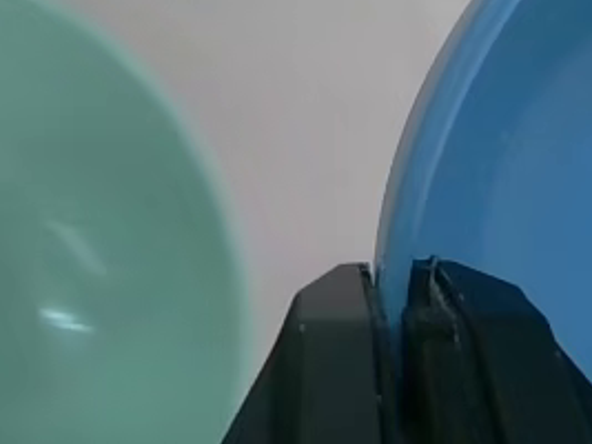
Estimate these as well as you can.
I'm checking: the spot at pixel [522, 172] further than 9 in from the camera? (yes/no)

no

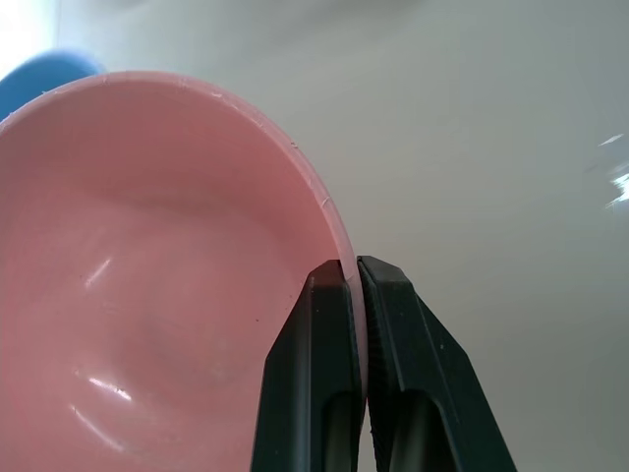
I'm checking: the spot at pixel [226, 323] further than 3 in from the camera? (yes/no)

yes

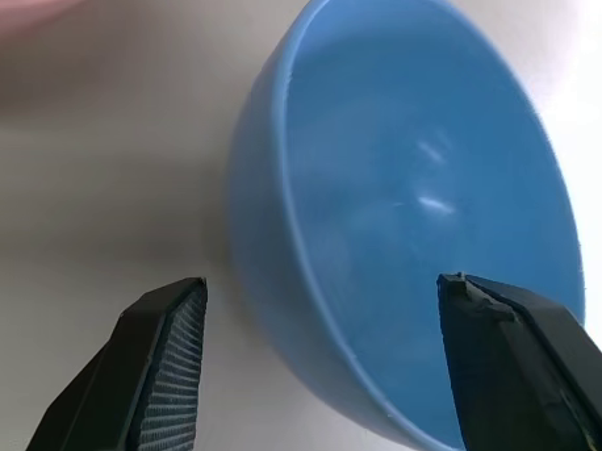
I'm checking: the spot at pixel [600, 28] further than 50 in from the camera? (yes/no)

no

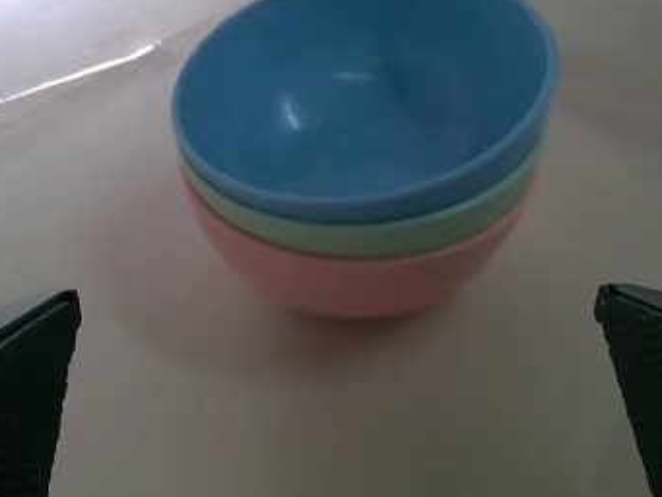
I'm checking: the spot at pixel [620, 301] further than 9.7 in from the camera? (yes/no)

no

